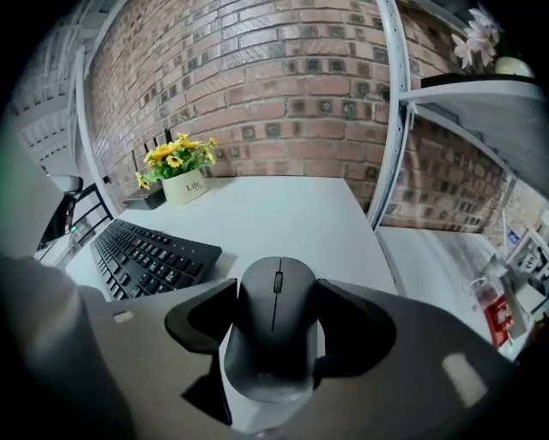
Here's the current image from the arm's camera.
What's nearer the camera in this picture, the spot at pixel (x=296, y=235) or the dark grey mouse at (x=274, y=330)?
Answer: dark grey mouse at (x=274, y=330)
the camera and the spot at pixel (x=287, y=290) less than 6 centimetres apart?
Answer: no
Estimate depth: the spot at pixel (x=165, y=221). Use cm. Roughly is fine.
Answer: 25
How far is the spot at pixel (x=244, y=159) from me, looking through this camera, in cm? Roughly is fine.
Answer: 41
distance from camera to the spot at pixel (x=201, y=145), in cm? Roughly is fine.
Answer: 30
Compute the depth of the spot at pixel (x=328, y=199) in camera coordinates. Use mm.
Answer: 273
